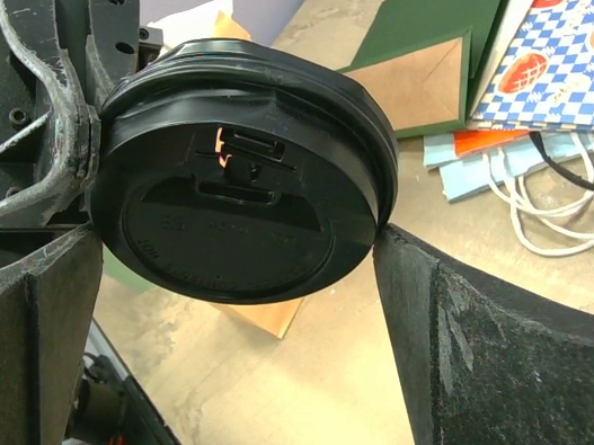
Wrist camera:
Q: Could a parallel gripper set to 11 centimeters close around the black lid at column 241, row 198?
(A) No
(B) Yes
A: B
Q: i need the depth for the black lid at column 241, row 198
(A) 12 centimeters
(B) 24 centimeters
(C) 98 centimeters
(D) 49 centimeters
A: A
